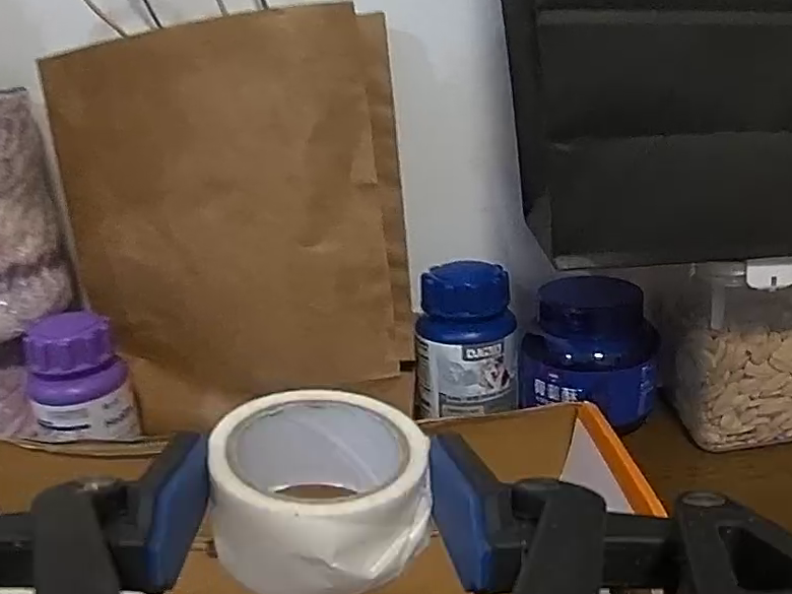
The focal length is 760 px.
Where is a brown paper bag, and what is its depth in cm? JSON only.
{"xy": [237, 200], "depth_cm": 41.7}
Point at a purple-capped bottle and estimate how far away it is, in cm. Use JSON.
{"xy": [79, 378], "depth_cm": 41.5}
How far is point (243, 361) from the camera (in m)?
0.440
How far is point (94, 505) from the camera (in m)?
0.093
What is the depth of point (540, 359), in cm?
43.4
